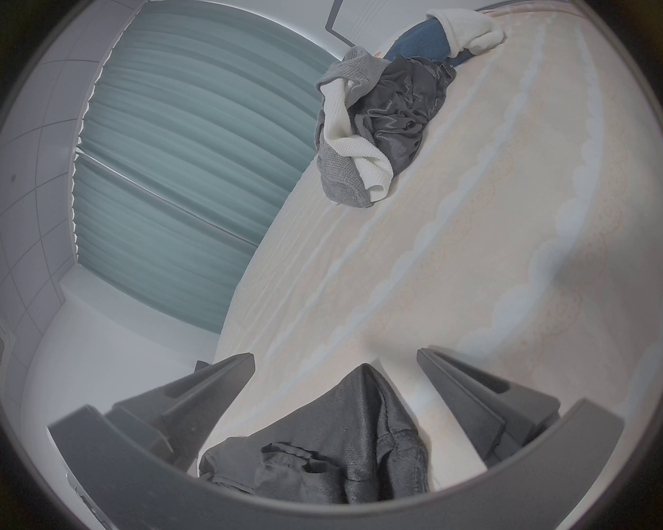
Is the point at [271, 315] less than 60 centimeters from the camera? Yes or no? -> Yes.
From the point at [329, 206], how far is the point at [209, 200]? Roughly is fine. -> 150 centimeters.
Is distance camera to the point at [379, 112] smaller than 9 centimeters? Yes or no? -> No.
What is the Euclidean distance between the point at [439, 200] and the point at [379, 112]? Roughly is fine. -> 12 centimeters.
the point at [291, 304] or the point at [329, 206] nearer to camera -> The point at [291, 304].
